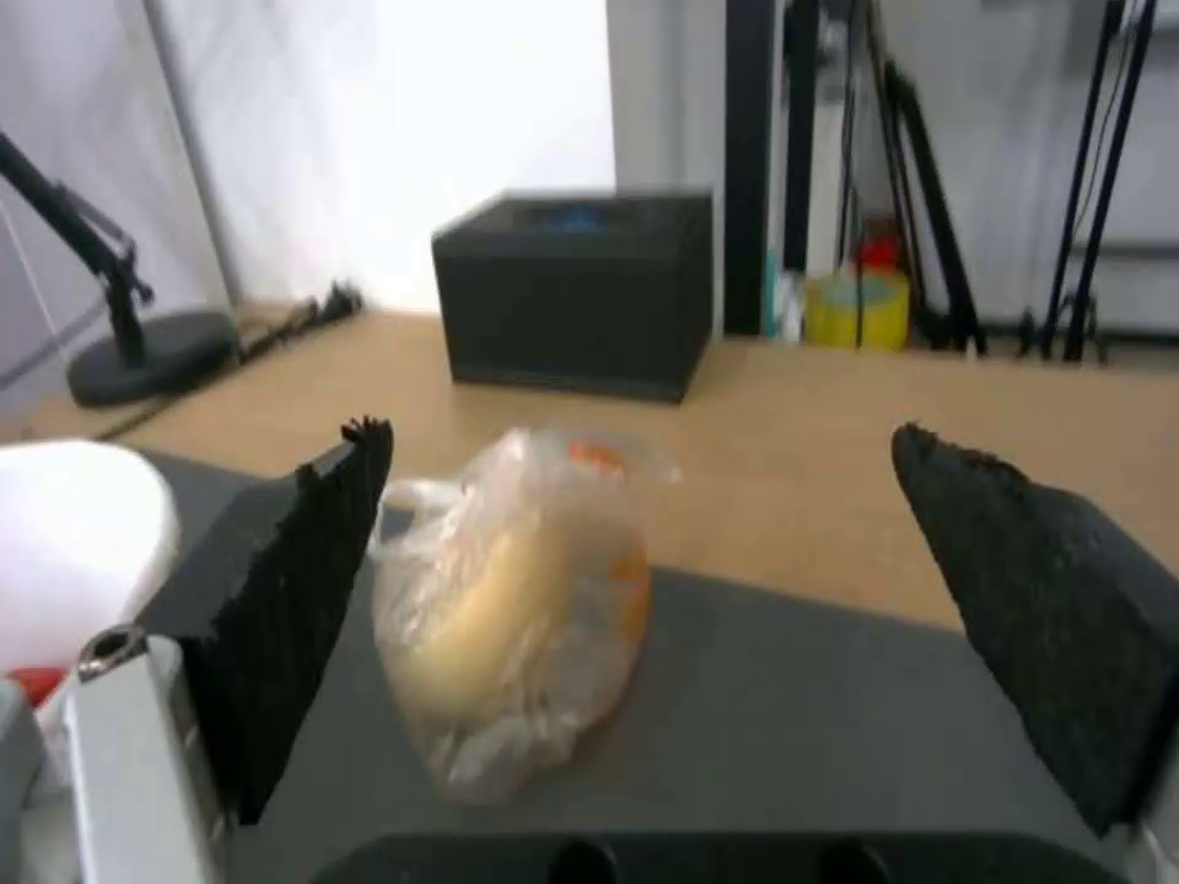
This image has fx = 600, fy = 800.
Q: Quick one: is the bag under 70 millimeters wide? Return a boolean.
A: False
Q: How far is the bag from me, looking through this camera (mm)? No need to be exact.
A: 221 millimeters
